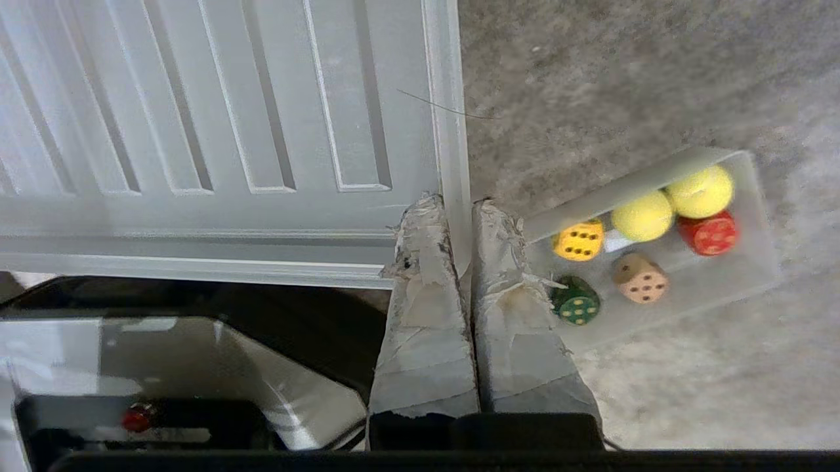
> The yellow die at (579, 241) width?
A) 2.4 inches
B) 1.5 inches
A)
